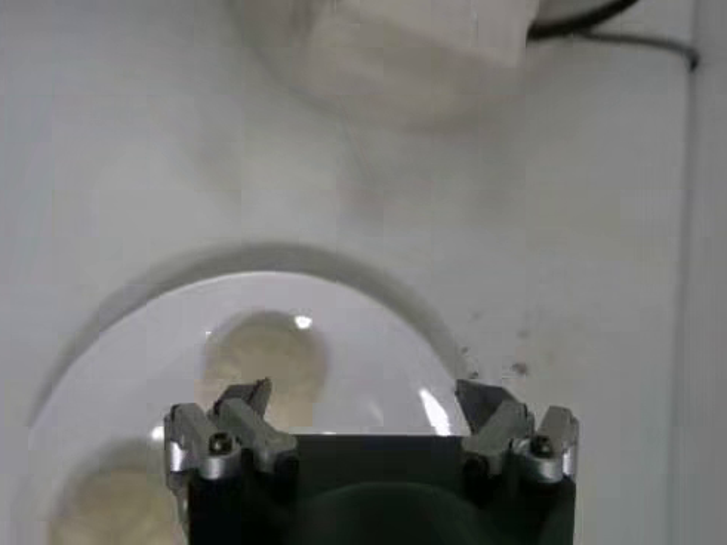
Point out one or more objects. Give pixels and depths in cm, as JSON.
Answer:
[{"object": "plate", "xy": [366, 341], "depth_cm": 35.1}]

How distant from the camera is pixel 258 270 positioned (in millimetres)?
347

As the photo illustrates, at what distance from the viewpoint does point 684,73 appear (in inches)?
17.46

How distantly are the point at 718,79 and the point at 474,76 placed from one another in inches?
10.72

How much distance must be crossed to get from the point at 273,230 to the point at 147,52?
15.7cm

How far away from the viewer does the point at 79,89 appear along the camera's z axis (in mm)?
330

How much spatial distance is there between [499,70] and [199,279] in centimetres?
25.1

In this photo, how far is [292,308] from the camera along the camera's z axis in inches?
13.34

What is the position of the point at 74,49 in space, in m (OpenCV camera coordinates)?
(-0.205, -0.158, 0.332)

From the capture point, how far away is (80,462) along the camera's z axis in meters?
0.30

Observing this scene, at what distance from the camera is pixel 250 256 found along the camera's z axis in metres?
0.35

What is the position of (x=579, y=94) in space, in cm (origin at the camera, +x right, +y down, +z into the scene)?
(18.2, -15.1, 41.8)

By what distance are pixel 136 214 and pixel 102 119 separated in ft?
0.23

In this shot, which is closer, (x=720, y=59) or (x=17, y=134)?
(x=17, y=134)

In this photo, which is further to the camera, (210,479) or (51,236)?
(51,236)

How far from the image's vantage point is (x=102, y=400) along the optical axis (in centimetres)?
30.5

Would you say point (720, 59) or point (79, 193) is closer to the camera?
point (79, 193)

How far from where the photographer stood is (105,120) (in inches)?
13.09
